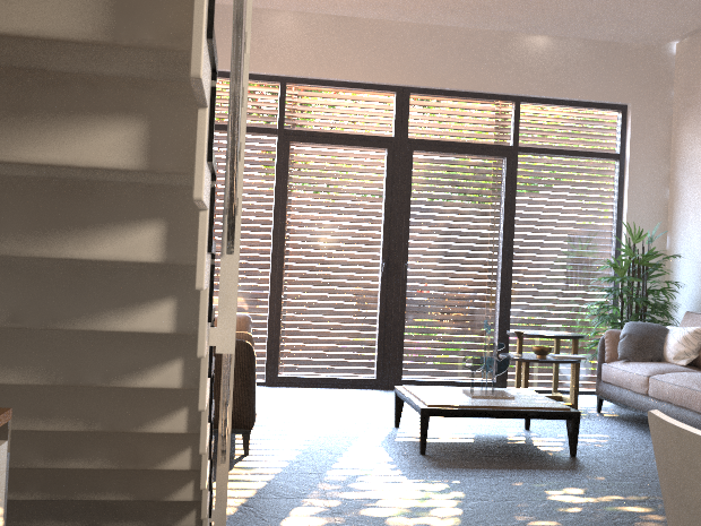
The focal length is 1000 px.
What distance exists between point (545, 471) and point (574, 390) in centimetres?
292

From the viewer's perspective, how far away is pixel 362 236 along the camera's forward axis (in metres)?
9.63

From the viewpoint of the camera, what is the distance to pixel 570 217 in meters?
9.86

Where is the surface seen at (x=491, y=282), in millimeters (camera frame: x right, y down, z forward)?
(1384, 189, 9768)

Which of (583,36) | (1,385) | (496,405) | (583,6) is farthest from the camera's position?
(583,36)

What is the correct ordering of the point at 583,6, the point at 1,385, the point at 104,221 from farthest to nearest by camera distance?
the point at 583,6 > the point at 1,385 > the point at 104,221

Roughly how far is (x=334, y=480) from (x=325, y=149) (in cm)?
475

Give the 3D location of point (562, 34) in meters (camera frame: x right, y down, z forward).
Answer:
(1.98, -2.14, 9.22)

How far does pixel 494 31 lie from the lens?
378 inches

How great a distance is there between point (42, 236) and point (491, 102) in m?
8.03

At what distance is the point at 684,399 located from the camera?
6.79 metres

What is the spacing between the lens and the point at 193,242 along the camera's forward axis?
7.16ft

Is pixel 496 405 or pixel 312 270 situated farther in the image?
pixel 312 270

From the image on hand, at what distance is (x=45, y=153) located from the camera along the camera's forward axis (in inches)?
73.3

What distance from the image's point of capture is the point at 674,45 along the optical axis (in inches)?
385

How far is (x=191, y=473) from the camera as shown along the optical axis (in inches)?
143

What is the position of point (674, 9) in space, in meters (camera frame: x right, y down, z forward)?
(2.69, -2.11, 8.13)

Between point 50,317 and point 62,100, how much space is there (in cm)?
74

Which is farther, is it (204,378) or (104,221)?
(204,378)

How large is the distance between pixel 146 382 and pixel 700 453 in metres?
1.65

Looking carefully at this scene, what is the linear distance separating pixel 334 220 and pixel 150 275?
7158mm

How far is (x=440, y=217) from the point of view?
31.9 feet

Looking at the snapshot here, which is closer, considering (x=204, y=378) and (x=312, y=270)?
(x=204, y=378)
